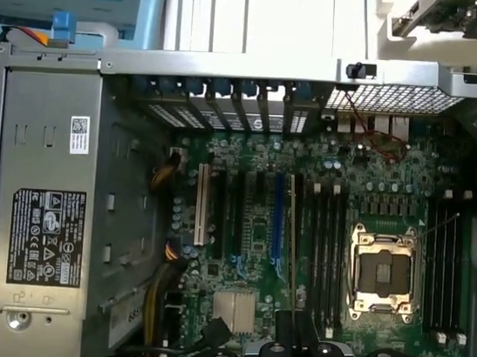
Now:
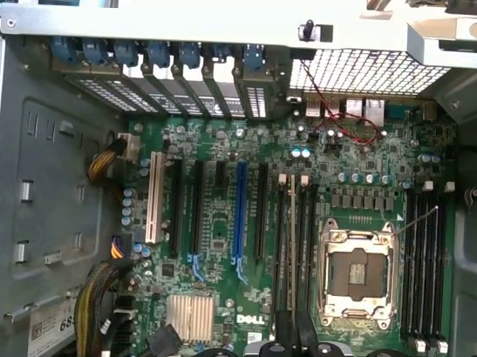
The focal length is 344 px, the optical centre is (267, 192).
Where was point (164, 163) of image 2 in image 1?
[210, 173]
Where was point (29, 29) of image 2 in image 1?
[123, 69]
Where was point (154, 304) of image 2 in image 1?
[201, 300]
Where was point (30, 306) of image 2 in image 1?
[113, 300]
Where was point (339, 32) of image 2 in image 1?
[381, 70]
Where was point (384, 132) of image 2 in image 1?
[407, 146]
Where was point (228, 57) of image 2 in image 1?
[280, 87]
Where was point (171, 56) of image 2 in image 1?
[231, 85]
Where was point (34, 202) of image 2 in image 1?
[115, 211]
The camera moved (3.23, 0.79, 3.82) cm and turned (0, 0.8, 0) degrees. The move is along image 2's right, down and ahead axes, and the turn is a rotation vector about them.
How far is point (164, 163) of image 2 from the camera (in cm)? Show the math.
In image 1: (210, 173)
Lens distortion: small
Without the rotation = (210, 173) rotated by (0, -0.8, 0) degrees = (205, 173)
Disparity in x = 205 - 164 = 41 px
Pixels from centre = 205 - 267 = -62 px
Depth = (focal length × move right - pixels from centre × move ahead) / disparity = (344 × 3.23 - (-62) × 3.82) / 41 = (1111.12 - (-236.84)) / 41 = 1347.96 / 41 = 32.9 cm
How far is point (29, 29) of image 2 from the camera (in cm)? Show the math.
In image 1: (123, 69)
Lens distortion: small
Without the rotation = (123, 69) rotated by (0, -0.8, 0) degrees = (117, 68)
Disparity in x = 117 - 29 = 88 px
Pixels from centre = 117 - 267 = -150 px
Depth = (focal length × move right - pixels from centre × move ahead) / disparity = (344 × 3.23 - (-150) × 3.82) / 88 = (1111.12 - (-573)) / 88 = 1684.12 / 88 = 19.1 cm
